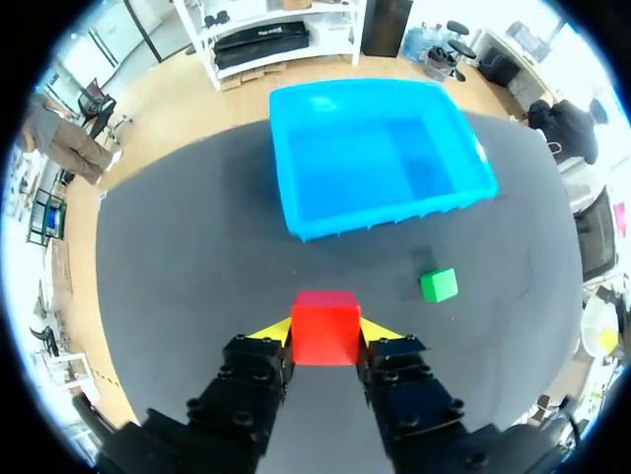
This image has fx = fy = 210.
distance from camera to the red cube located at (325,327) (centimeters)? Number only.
9.1
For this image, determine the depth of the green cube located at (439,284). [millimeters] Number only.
189
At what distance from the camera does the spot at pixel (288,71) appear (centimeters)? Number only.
114.3
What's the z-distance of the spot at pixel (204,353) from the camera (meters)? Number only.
0.196
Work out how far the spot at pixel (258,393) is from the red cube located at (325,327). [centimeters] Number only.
4.5
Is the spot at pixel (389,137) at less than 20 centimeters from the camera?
no
